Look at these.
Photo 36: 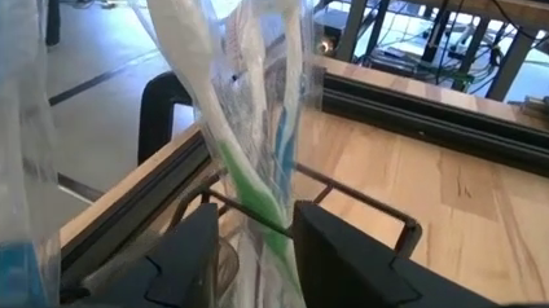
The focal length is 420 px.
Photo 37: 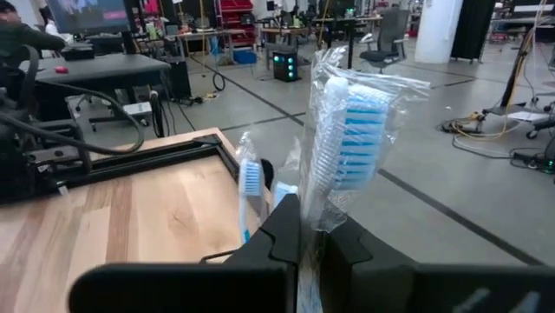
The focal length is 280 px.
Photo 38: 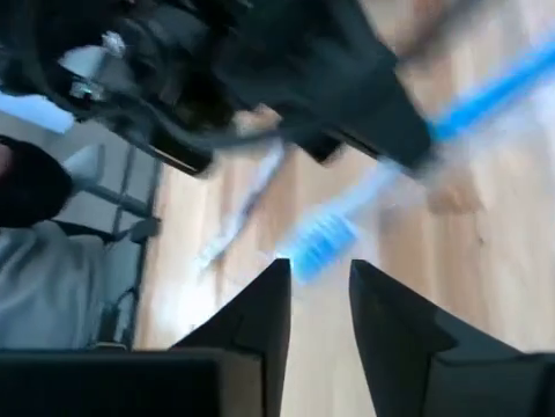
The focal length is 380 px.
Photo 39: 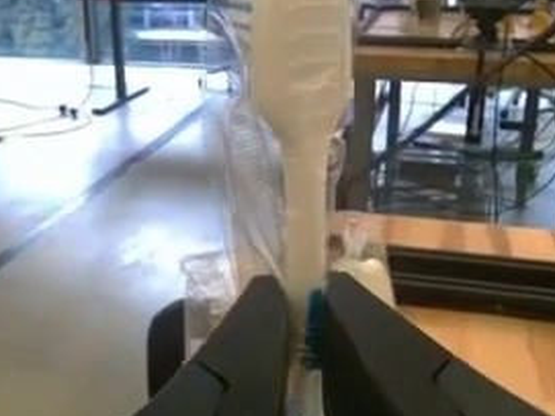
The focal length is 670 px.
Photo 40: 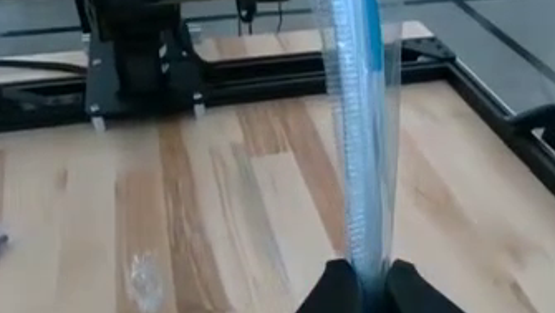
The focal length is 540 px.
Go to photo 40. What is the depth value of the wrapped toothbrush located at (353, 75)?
Around 9.2 cm
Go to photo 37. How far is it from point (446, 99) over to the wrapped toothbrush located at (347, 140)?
Around 428.8 cm
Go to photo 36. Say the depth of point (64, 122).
Around 189.5 cm
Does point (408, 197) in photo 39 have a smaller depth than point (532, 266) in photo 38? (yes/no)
No
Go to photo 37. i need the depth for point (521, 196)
Around 183.6 cm
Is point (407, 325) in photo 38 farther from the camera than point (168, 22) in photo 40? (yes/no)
No
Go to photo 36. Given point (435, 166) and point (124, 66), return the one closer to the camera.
Point (435, 166)
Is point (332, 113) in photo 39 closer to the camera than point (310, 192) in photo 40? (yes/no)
Yes
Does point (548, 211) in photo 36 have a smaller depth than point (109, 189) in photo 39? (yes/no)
Yes
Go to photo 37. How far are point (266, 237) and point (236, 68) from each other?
Around 622.8 cm
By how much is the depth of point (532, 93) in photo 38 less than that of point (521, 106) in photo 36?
30.0 cm
